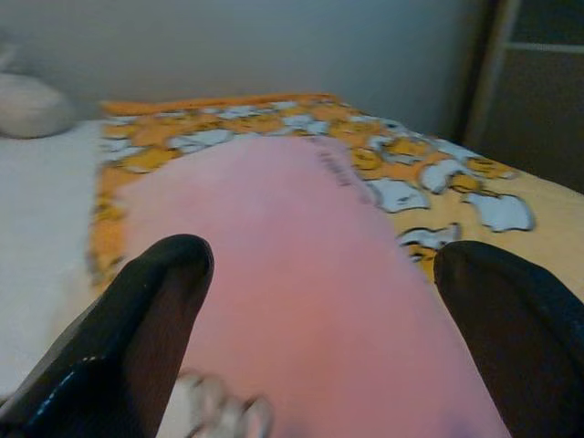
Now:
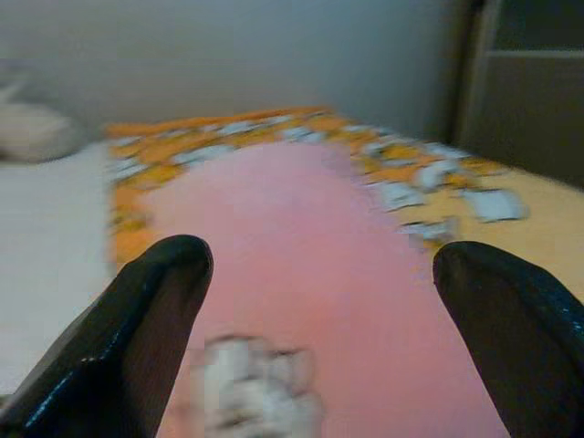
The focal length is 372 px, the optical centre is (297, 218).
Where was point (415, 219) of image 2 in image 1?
[418, 224]
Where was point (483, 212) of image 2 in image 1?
[490, 219]
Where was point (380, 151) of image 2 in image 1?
[386, 145]
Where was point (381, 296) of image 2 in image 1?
[375, 334]
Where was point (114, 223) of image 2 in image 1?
[100, 209]
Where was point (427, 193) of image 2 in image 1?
[432, 196]
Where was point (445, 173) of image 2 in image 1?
[453, 174]
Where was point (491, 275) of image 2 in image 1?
on the gripper
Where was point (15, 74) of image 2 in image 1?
[5, 43]
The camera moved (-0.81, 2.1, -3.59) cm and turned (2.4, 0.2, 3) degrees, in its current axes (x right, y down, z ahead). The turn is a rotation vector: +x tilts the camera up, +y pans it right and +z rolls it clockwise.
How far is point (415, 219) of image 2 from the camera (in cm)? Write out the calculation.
Same point in image 1: (418, 224)
Lens distortion: small
Corrected for the turn = (418, 224) rotated by (-2.4, -0.2, -3) degrees = (417, 233)
Parallax in y = 233 − 219 = 14 px
Pixels from centre = 233 − 218 = 15 px
Depth = (focal length × move down − pixels from centre × move ahead) ÷ parallax = (372 × 2.1 − 15 × (-3.59)) ÷ 14 = (781.2 − (-53.85)) ÷ 14 = 835.05 ÷ 14 = 59.6 cm
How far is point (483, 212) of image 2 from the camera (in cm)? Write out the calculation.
Same point in image 1: (490, 219)
Lens distortion: small
Corrected for the turn = (490, 219) rotated by (-2.4, -0.2, -3) degrees = (489, 225)
Parallax in y = 225 − 212 = 13 px
Pixels from centre = 225 − 218 = 7 px
Depth = (focal length × move down − pixels from centre × move ahead) ÷ parallax = (372 × 2.1 − 7 × (-3.59)) ÷ 13 = (781.2 − (-25.13)) ÷ 13 = 806.33 ÷ 13 = 62.0 cm
